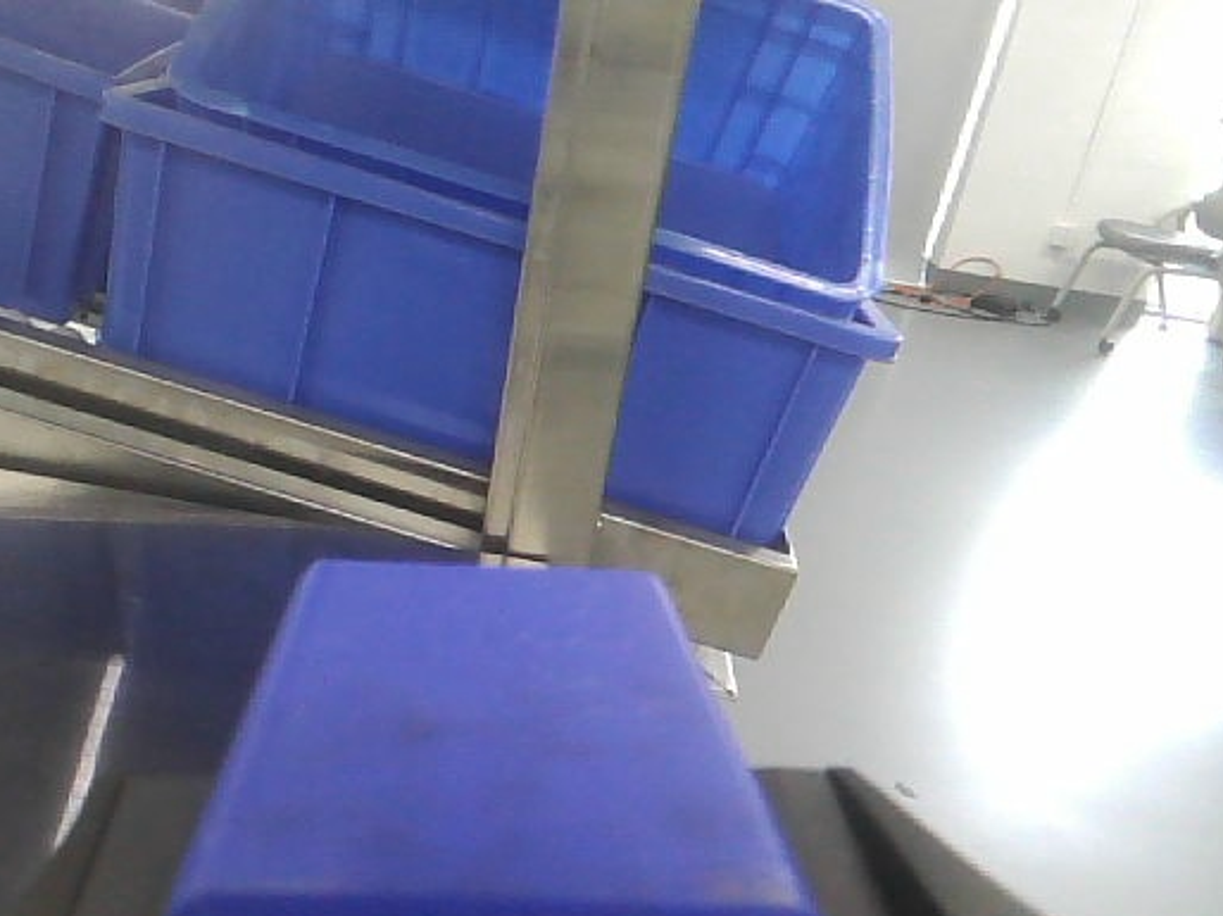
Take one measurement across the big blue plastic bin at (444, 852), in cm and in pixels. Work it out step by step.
Actual span ≈ 3.7 cm
Endpoints: (191, 852), (786, 852)
Apparent span = 786 - 191 = 595 px
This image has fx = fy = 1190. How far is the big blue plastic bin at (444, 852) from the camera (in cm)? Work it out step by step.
Distance = focal length * actual span / apparent span = 1190 * 3.7 / 595 = 7.4 cm
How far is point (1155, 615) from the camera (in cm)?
228.1
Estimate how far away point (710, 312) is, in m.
0.673
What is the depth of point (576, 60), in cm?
56.5
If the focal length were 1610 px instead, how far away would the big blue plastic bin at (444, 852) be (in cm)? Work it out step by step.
Distance = focal length * actual span / apparent span = 1610 * 3.7 / 595 = 10.0 cm
